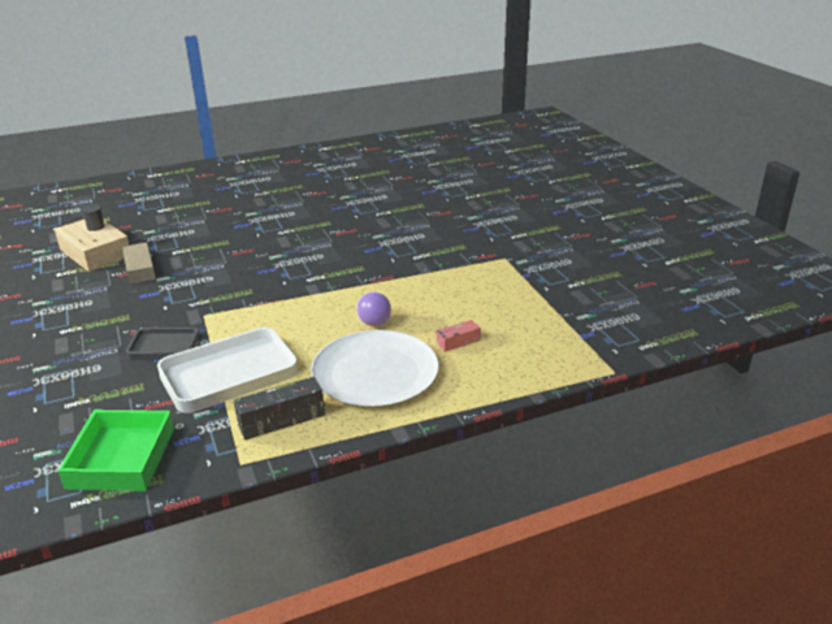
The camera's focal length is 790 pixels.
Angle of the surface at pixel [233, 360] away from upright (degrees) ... 90
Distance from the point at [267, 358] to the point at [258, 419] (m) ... 0.18
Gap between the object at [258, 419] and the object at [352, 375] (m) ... 0.01
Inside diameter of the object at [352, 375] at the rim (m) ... 0.19
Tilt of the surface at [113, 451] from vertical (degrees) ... 90
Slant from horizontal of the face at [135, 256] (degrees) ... 0
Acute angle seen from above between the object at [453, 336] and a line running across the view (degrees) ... 28
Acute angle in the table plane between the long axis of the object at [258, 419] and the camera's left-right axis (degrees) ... 26
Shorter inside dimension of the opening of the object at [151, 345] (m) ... 0.06
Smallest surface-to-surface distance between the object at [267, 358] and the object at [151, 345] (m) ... 0.01
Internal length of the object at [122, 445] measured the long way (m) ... 0.11
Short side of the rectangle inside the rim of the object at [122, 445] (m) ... 0.10
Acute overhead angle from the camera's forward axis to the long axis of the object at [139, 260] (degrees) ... 21
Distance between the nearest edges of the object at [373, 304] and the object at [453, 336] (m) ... 0.09
